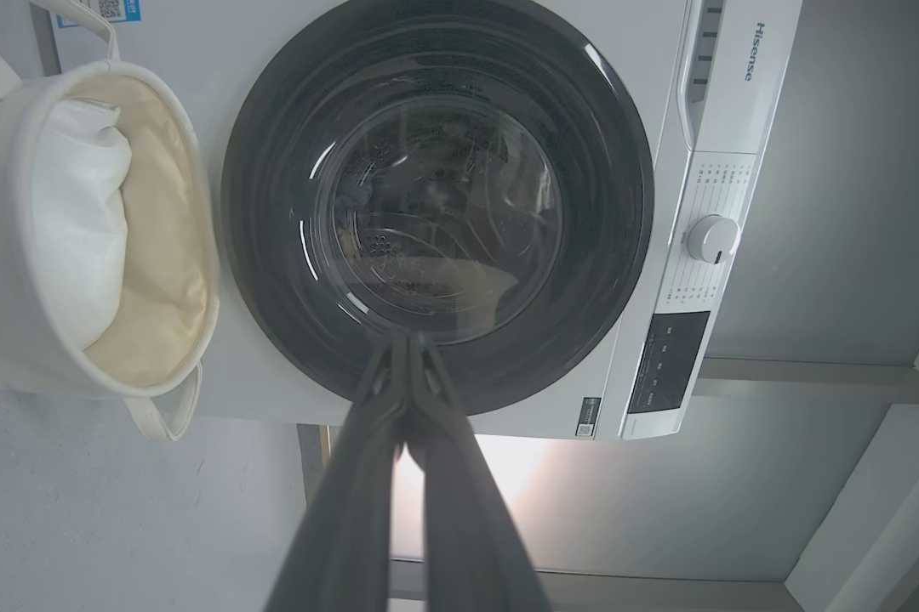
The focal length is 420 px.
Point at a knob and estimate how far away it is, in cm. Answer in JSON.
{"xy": [714, 235], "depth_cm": 44.5}
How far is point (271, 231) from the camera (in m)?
0.49
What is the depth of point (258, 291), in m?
0.51
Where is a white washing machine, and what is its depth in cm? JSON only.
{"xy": [483, 155], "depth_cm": 48.7}
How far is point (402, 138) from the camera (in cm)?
48.7
